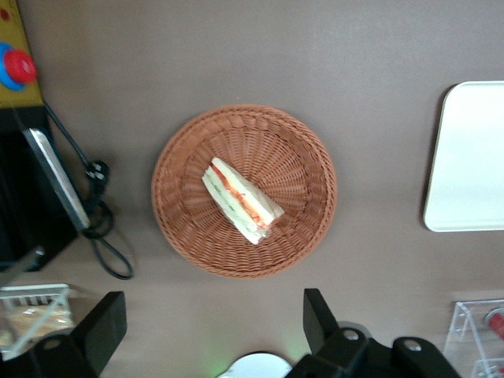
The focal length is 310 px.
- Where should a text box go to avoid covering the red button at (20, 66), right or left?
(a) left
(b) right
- b
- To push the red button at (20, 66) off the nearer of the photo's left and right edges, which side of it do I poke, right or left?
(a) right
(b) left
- a
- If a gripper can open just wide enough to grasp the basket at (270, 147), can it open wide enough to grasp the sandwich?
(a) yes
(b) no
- a
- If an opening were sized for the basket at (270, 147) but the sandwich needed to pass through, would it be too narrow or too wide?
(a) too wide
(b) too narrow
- a
